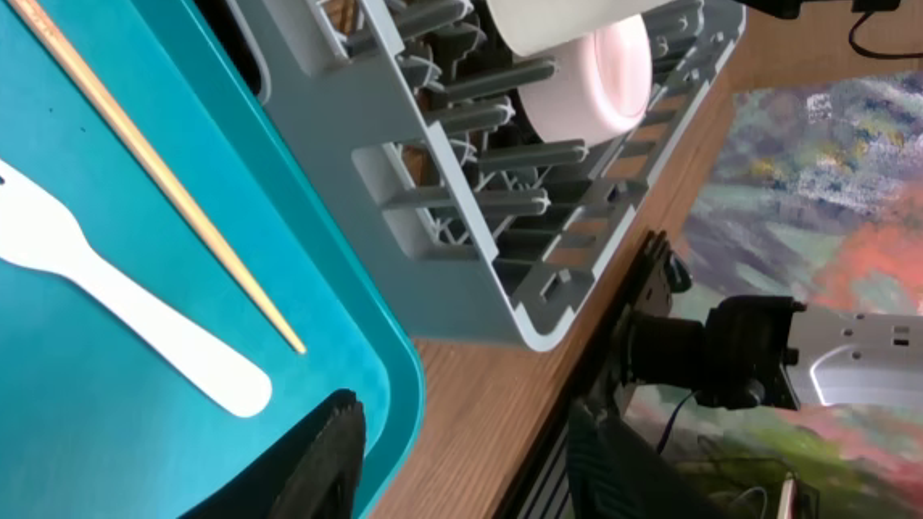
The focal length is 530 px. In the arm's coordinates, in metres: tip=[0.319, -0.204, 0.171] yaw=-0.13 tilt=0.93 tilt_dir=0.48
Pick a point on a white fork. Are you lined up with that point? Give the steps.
White fork: pixel (20, 221)
Spot straight below the gripper: (153, 314)
Offset right in the picture ≈ -0.043 m
Offset up in the picture ≈ 0.037 m
Picture right, in the arm's axes = (cos(yaw), sin(yaw)) = (cos(-0.13), sin(-0.13)) = (0.992, -0.130)
Picture up, in the arm's axes = (-sin(yaw), cos(yaw)) = (0.130, 0.992)
Move = offset right × picture right + offset up × picture up = -0.043 × (0.992, -0.130) + 0.037 × (0.130, 0.992) = (-0.038, 0.042) m
New position = tip + move = (0.319, -0.204) + (-0.038, 0.042) = (0.281, -0.162) m
Length of the move = √((-0.038)² + 0.042²) = 0.057 m
Lined up (within 0.02 m)? 0.057 ≥ 0.02, so no
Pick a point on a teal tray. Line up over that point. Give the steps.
Teal tray: pixel (91, 437)
Spot straight below the gripper: (153, 314)
Offset right in the picture ≈ -0.019 m
Offset up in the picture ≈ -0.047 m
Picture right, in the arm's axes = (cos(yaw), sin(yaw)) = (cos(-0.13), sin(-0.13)) = (0.992, -0.130)
Picture up, in the arm's axes = (-sin(yaw), cos(yaw)) = (0.130, 0.992)
Move = offset right × picture right + offset up × picture up = -0.019 × (0.992, -0.130) + (-0.047) × (0.130, 0.992) = (-0.025, -0.044) m
New position = tip + move = (0.319, -0.204) + (-0.025, -0.044) = (0.294, -0.248) m
Length of the move = √((-0.025)² + (-0.044)²) = 0.051 m
Lined up before the move (within 0.02 m)? 0.051 ≥ 0.02, so no
